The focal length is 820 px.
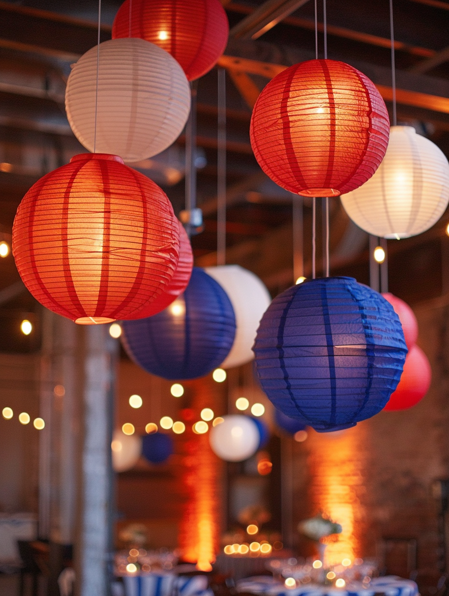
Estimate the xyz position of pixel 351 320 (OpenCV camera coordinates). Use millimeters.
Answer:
(396, 71, 2557)

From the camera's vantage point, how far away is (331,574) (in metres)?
6.13

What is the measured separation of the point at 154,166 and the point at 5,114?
1311 millimetres

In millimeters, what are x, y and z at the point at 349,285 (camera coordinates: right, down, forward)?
(403, -40, 2664)

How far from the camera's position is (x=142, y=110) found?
9.43 ft

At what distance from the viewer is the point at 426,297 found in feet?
27.3

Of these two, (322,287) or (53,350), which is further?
(53,350)

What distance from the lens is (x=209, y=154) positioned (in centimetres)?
747

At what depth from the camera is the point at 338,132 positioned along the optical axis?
2516 millimetres

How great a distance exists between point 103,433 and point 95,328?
0.85 m

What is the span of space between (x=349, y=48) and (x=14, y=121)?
8.48 ft

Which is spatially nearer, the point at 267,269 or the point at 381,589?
the point at 381,589

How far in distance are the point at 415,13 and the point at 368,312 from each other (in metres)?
3.03

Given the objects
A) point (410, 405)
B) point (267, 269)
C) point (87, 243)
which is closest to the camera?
point (87, 243)

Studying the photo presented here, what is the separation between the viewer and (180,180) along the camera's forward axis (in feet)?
25.8

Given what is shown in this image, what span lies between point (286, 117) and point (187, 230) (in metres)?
2.28

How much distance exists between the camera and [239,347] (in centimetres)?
432

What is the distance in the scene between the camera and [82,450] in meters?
6.54

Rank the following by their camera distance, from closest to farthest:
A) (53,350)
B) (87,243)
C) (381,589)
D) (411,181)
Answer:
(87,243) → (411,181) → (381,589) → (53,350)

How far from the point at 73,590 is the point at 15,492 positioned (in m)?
3.15

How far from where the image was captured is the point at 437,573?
728cm

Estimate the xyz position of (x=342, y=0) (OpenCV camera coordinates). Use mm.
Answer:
(675, -1697, 4695)

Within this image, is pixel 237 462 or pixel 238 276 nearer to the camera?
pixel 238 276
